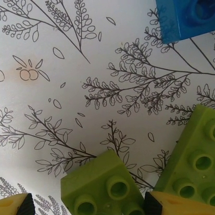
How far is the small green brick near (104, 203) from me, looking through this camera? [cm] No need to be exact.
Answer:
9 centimeters, roughly.
